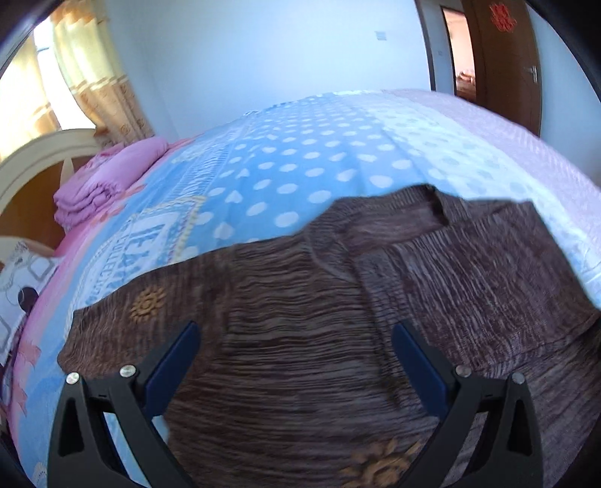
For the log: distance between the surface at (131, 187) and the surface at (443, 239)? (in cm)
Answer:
89 cm
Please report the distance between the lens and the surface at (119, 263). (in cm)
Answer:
31 cm
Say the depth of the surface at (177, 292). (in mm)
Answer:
227 mm
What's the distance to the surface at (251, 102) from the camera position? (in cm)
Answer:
167 cm
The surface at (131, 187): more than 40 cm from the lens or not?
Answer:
yes
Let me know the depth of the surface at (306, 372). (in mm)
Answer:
143 mm
